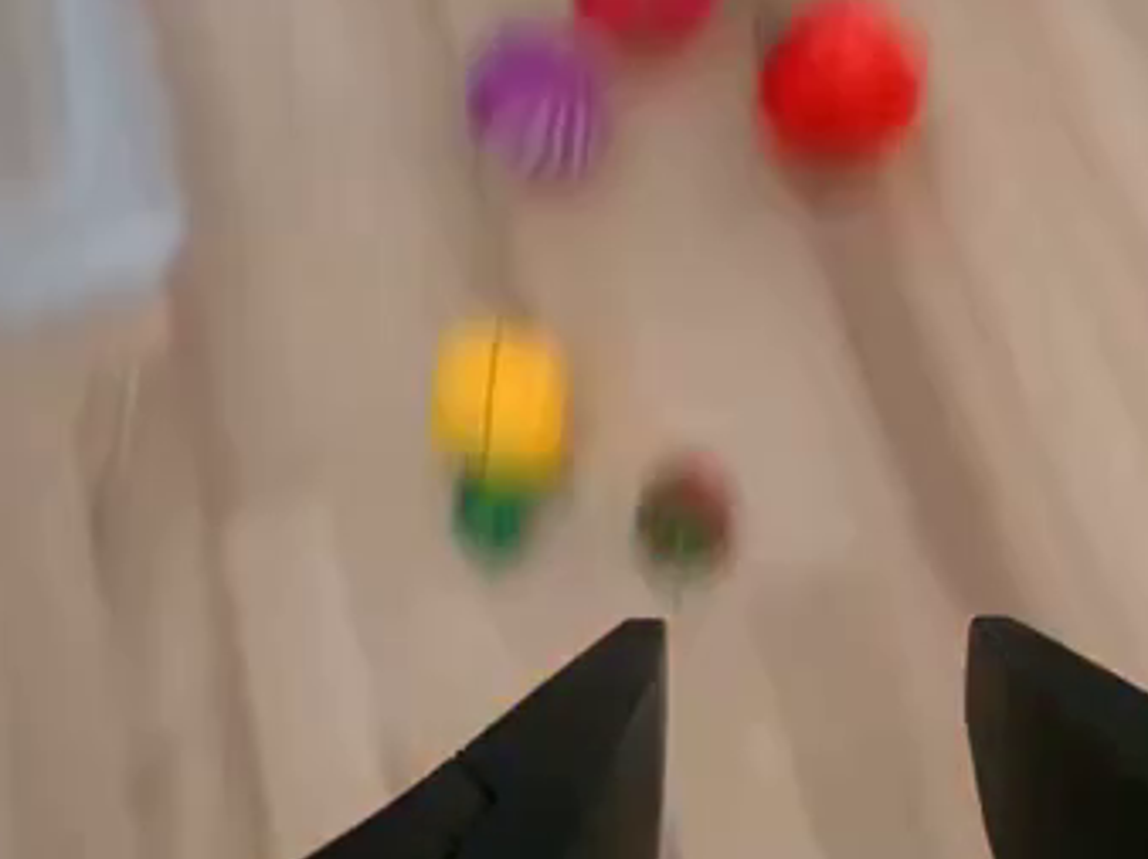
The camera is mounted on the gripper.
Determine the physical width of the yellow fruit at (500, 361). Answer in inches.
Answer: Around 1.7 inches, I'd say.
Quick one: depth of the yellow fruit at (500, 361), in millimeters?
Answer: About 373 millimeters.
